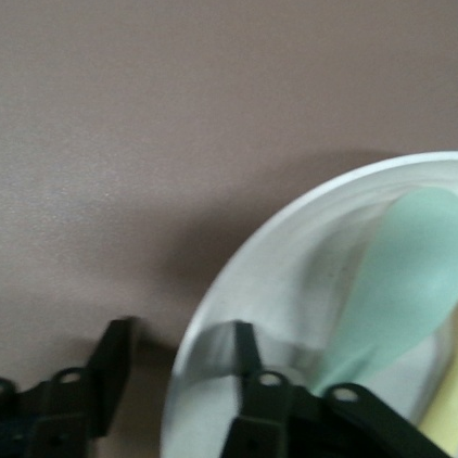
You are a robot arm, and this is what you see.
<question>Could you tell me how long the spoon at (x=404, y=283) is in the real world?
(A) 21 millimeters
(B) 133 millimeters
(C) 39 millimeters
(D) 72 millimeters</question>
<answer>(D)</answer>
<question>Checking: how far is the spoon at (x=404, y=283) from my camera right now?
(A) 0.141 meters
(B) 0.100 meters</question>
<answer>(A)</answer>
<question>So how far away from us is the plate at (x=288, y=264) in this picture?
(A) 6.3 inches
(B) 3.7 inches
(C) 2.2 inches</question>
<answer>(A)</answer>
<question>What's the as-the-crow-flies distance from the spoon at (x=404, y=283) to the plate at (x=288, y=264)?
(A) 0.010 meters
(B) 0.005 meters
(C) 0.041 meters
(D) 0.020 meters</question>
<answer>(C)</answer>
